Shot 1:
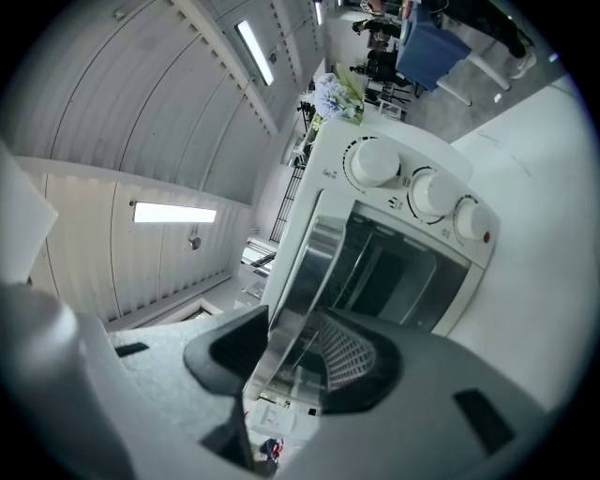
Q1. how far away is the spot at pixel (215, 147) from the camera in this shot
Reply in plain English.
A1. It's 1.81 meters away.

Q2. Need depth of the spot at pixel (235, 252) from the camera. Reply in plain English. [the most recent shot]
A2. Approximately 3.49 meters.

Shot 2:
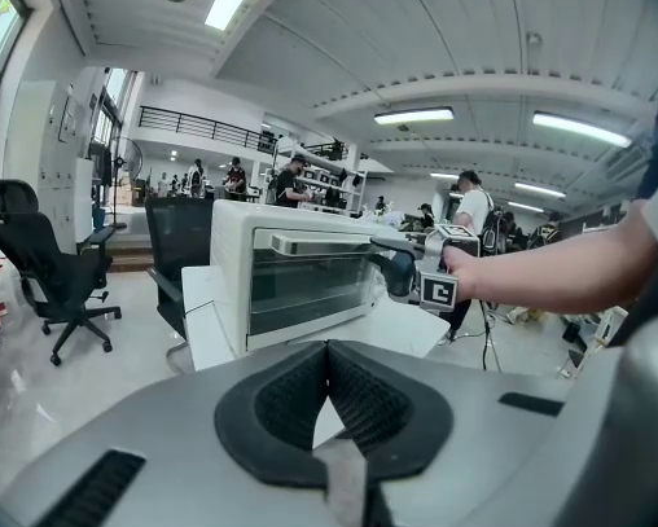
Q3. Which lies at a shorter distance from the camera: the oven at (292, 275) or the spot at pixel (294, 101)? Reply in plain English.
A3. That would be the oven at (292, 275).

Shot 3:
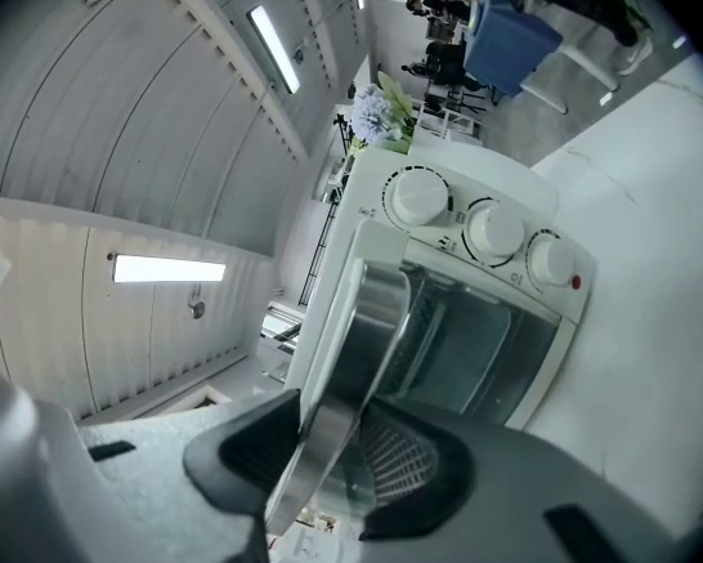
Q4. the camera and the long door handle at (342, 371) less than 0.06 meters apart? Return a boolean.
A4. false

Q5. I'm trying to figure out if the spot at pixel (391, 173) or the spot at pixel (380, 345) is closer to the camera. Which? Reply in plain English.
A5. The spot at pixel (380, 345), I think.

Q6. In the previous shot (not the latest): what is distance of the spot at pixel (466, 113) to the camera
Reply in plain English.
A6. Somewhere near 2.04 meters.

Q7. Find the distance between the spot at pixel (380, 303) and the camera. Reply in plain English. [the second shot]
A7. That's 0.67 meters.

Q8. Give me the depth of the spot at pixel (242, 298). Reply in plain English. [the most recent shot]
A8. Somewhere near 3.03 meters.

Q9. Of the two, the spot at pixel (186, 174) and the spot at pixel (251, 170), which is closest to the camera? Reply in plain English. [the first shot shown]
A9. The spot at pixel (186, 174) sits closer.

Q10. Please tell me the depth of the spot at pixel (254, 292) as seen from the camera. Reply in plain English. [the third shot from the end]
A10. About 2.62 meters from the camera.

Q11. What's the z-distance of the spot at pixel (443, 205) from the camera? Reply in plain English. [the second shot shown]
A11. 4.08 meters from the camera.

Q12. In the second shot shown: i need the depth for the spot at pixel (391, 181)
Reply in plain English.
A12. About 4.49 meters.

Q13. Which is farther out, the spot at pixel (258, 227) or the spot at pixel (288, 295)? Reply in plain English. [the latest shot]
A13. The spot at pixel (288, 295) lies farther out.

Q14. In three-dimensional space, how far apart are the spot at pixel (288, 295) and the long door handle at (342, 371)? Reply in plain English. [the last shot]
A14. Close to 5.27 meters.

